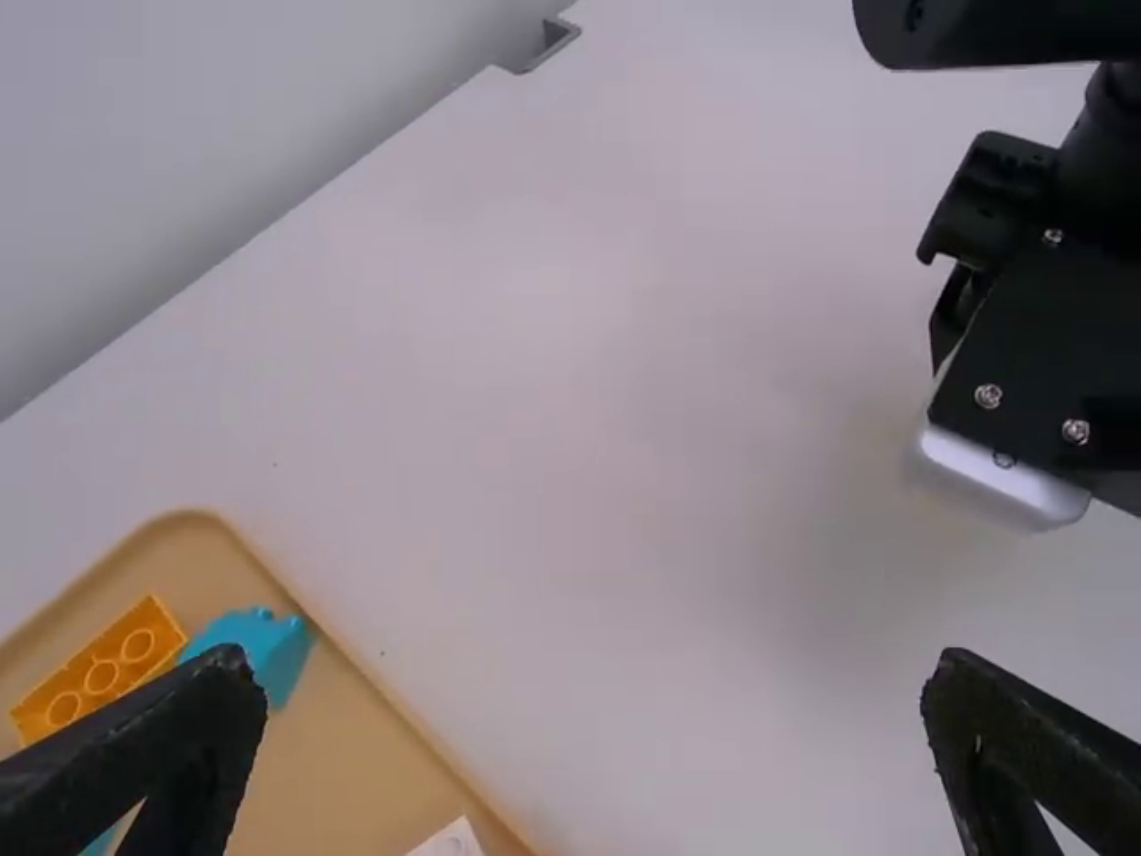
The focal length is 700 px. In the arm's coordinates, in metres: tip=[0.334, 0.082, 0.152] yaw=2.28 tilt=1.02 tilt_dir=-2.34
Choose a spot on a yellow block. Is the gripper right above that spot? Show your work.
Yellow block: at (136, 650)
Where the gripper would land: (673, 797)
Error right in the picture ≈ -0.211 m
Error up in the picture ≈ 0.053 m
Picture right, in the arm's axes = (cos(yaw), sin(yaw)) = (cos(2.28), sin(2.28)) = (-0.651, 0.759)
Picture up, in the arm's axes = (-sin(yaw), cos(yaw)) = (-0.759, -0.651)
Move = error right × picture right + error up × picture up = -0.211 × (-0.651, 0.759) + 0.053 × (-0.759, -0.651) = (0.097, -0.195) m
Goal = tip + move = (0.334, 0.082) + (0.097, -0.195) = (0.431, -0.113) m
Length of the move = √(0.097² + (-0.195)²) = 0.218 m
Lined up (within 0.02 m)? 0.218 ≥ 0.02, so no
